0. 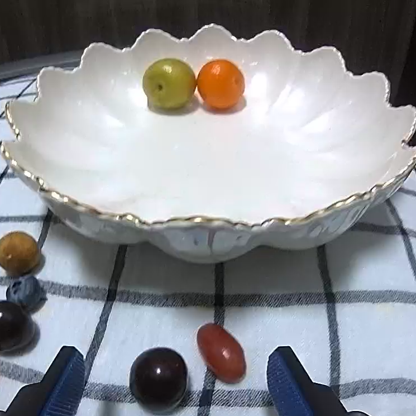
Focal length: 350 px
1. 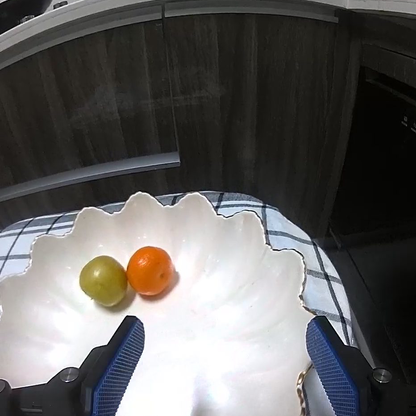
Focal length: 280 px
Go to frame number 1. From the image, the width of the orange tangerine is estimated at 0.047 metres.
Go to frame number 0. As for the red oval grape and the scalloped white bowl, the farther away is the scalloped white bowl.
